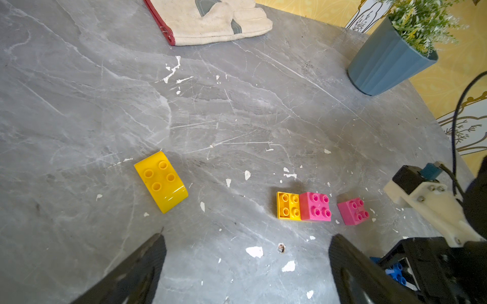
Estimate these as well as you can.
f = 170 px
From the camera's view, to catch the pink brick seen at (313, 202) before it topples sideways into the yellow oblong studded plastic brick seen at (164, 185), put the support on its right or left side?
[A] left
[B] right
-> [A] left
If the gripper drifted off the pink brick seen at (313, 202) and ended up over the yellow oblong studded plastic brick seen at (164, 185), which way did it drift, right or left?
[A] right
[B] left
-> [B] left
